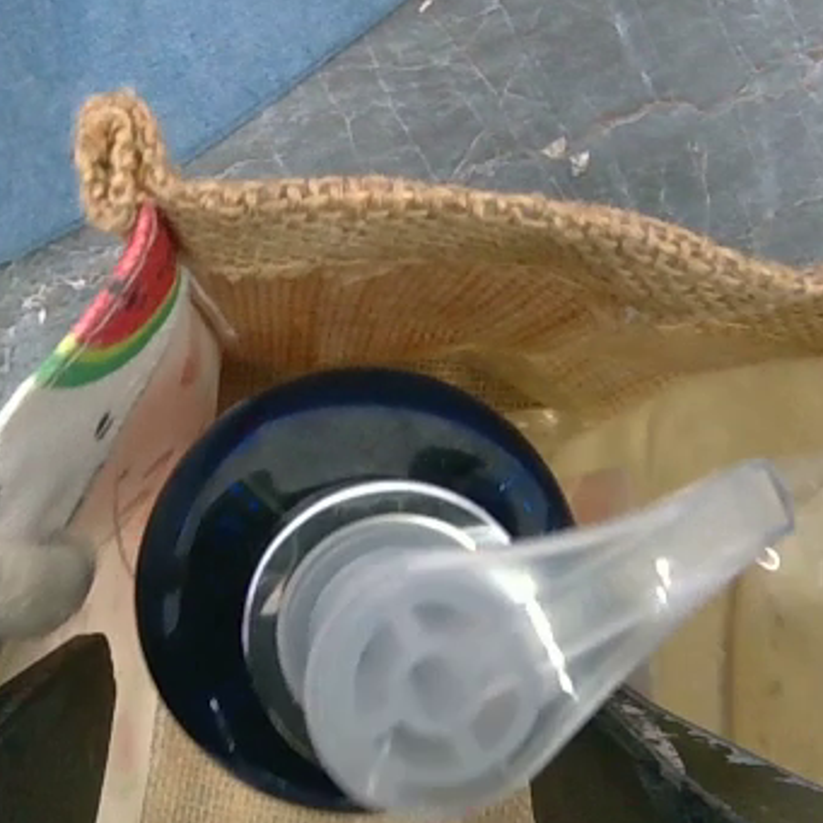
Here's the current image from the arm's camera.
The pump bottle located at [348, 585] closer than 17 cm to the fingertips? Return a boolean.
true

